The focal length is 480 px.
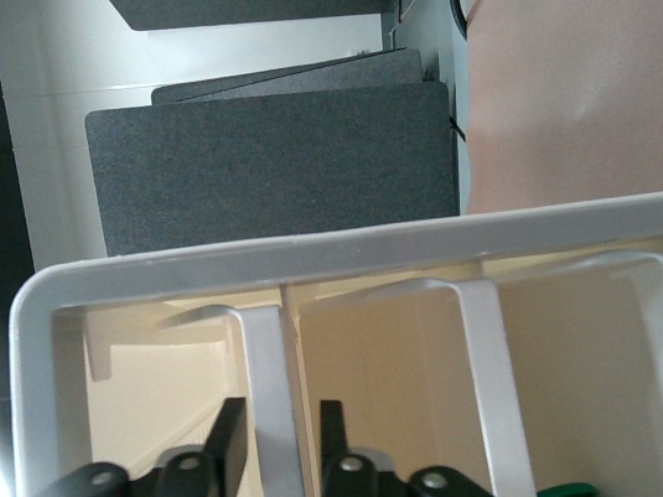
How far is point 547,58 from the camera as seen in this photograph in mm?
392

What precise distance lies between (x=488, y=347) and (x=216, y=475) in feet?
0.28

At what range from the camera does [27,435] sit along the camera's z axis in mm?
125

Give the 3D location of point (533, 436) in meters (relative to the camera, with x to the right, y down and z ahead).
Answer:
(0.097, 0.091, 0.232)

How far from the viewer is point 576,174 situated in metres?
0.36

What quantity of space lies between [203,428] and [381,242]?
7.25 inches

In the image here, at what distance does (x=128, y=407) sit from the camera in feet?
0.58

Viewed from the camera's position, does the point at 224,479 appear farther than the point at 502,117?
No

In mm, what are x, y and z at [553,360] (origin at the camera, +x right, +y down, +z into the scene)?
(100, 51, 220)

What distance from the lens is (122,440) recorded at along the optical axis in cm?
17.1

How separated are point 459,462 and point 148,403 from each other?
0.13 m

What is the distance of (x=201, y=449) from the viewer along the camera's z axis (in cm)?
12.7

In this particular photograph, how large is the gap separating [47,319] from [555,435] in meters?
0.22

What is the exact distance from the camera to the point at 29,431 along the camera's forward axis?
12.6 centimetres

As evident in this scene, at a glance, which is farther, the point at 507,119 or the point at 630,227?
the point at 507,119

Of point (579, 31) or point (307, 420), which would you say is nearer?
point (307, 420)

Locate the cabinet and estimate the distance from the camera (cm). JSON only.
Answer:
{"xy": [319, 259], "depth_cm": 13.9}

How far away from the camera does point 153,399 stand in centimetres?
20.4
